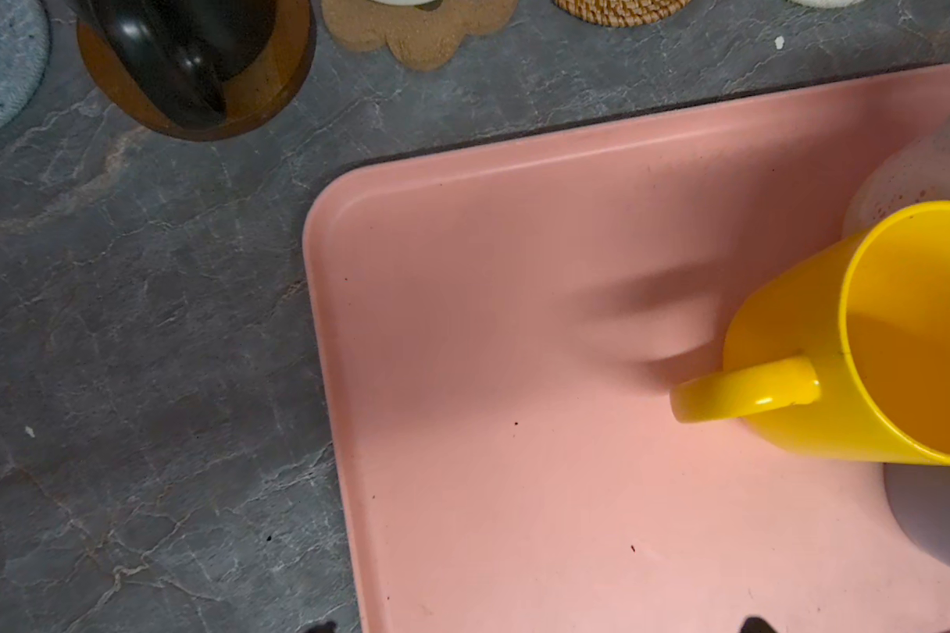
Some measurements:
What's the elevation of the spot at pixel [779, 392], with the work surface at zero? 8.7 cm.
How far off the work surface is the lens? 25.6 cm.
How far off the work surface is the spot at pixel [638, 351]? 0.0 cm.
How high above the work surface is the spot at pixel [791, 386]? 8.7 cm.
